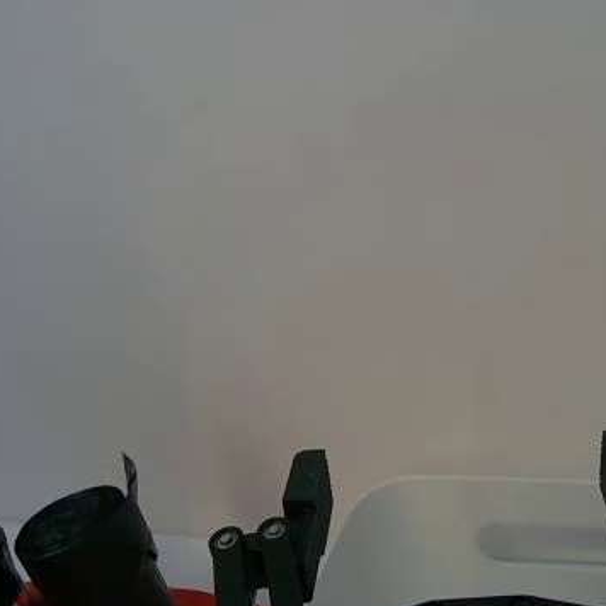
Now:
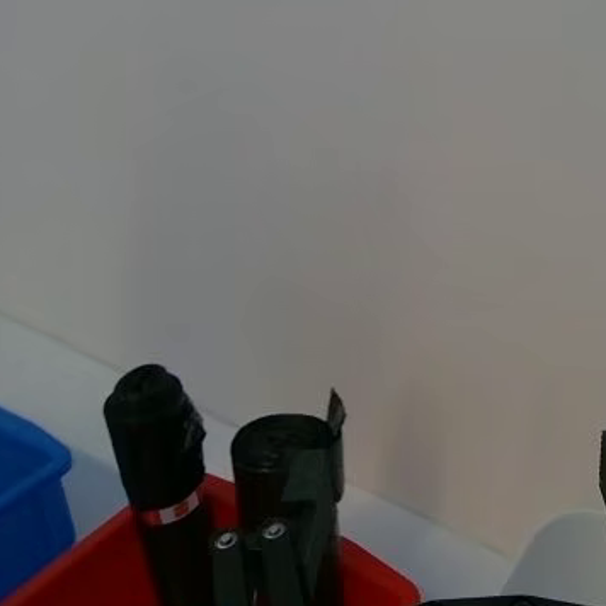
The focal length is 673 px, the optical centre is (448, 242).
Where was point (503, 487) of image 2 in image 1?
[339, 488]
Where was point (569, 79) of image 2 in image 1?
[245, 107]
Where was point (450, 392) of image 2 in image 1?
[260, 418]
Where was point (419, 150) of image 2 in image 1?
[145, 206]
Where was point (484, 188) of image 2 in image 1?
[214, 223]
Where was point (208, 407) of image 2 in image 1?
hidden
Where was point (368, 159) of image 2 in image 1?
[103, 227]
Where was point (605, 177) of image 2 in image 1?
[308, 184]
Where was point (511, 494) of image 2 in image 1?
[349, 491]
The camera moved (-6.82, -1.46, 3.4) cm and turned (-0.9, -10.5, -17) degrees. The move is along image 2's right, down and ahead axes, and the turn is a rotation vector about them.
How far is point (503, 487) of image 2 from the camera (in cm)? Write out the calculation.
Match in image 1: (339, 488)
Lens distortion: small
With the camera's turn undone = (339, 488) rotated by (0.9, 10.5, 17) degrees = (398, 448)
Disparity in x = 398 - 503 = -105 px
Pixels from centre = 398 - 448 = -50 px
Depth = (focal length * move right - pixels from centre * move ahead) / disparity = (673 * (-6.82) - (-50) * 3.4) / (-105) = (-4589.86 - (-170)) / (-105) = -4419.86 / (-105) = 42.1 cm
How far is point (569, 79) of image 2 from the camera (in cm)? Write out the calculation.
Match in image 1: (245, 107)
Lens distortion: small
With the camera's turn undone = (245, 107) rotated by (0.9, 10.5, 17) degrees = (419, 66)
Disparity in x = 419 - 569 = -150 px
Pixels from centre = 419 - 448 = -29 px
Depth = (focal length * move right - pixels from centre * move ahead) / disparity = (673 * (-6.82) - (-29) * 3.4) / (-150) = (-4589.86 - (-98.6)) / (-150) = -4491.26 / (-150) = 29.9 cm
